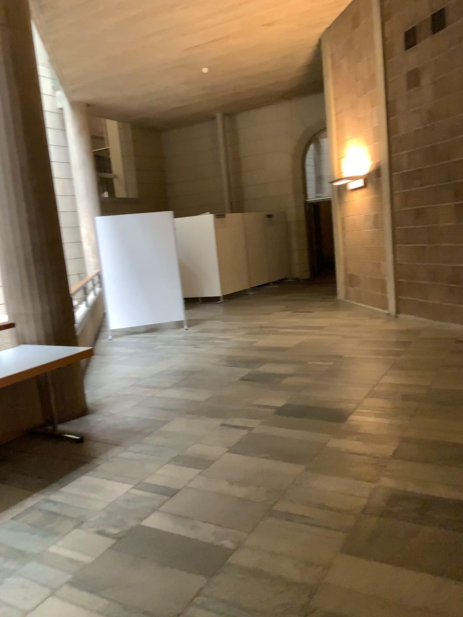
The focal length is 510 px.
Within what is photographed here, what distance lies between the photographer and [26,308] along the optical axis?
429 cm

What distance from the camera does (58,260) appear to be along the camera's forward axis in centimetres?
439

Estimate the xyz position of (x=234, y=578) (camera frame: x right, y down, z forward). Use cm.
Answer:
(1, 119, 224)

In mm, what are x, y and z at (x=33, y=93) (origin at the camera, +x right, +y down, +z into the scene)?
(-1636, -1752, 4219)

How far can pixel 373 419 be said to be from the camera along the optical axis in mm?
3840

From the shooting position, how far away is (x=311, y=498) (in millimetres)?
2840

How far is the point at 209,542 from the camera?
8.26 ft

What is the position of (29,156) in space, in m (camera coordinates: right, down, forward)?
(-1.67, -1.23, 4.20)

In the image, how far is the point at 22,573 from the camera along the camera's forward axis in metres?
2.41

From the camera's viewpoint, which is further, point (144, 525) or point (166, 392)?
point (166, 392)

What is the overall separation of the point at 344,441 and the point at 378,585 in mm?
1448

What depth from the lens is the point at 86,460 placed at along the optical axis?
3.61m

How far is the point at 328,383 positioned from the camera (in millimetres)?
4781

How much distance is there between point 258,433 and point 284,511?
1.08 m

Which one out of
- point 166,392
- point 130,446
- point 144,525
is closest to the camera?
point 144,525

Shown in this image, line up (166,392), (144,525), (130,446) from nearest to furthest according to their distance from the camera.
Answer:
(144,525)
(130,446)
(166,392)

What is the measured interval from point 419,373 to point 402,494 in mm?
2079

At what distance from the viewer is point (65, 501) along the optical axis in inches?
120

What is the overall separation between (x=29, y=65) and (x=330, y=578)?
4.23 m

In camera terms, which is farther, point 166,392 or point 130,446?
point 166,392

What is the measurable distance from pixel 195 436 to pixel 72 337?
4.94ft

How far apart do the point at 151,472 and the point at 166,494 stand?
0.33 meters
